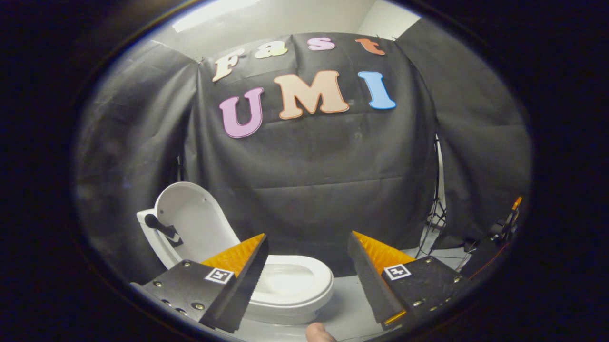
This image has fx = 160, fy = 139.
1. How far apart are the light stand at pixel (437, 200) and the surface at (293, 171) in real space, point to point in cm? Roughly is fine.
Somewhere around 87 cm.
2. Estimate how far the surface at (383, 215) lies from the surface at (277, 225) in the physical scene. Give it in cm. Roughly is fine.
About 53 cm.
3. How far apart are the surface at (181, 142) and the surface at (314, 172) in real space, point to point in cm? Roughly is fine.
About 79 cm, straight-line.
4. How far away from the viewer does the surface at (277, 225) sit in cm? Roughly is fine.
Close to 74 cm.
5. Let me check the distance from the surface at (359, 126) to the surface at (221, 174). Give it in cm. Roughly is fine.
76 cm
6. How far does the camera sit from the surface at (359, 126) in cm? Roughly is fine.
66 cm, roughly.
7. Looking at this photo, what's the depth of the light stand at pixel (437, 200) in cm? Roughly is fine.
70 cm from the camera.
